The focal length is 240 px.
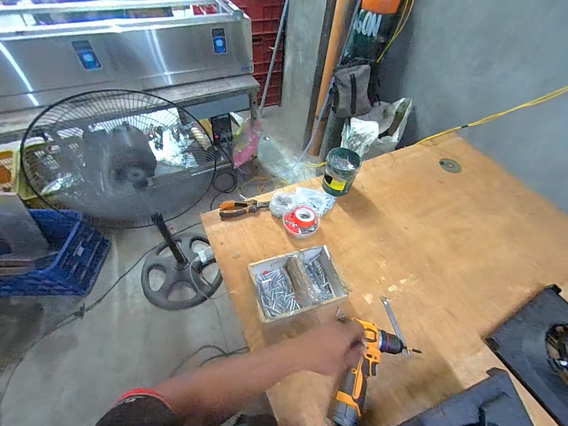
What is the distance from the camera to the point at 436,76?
1137 millimetres

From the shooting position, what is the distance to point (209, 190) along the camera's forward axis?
1810mm

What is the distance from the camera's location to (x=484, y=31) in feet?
3.08

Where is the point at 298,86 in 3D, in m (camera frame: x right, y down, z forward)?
(0.115, -1.019, 1.974)

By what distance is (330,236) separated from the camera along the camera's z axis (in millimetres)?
771

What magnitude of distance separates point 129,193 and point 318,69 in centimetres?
147.9

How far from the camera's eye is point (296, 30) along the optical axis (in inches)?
68.50

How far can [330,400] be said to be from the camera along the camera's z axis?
522 mm

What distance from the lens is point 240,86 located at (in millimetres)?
1369

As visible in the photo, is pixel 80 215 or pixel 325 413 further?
pixel 80 215

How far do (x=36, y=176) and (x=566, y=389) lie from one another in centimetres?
255.1

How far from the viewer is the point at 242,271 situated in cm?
68.0

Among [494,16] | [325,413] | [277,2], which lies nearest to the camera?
[325,413]

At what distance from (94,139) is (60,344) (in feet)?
4.12

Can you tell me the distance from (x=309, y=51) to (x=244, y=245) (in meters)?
1.61

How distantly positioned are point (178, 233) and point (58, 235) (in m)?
0.61

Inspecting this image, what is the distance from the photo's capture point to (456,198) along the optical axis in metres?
0.90

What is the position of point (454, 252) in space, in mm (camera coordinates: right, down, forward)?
(536, 125, 771)

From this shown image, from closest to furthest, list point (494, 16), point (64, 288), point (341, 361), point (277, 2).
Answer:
point (341, 361), point (494, 16), point (64, 288), point (277, 2)

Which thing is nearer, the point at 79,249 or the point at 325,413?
the point at 325,413

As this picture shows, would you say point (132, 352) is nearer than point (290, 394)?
No

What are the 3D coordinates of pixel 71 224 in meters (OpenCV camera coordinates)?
(-1.142, 0.060, 1.319)

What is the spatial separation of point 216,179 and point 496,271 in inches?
64.11
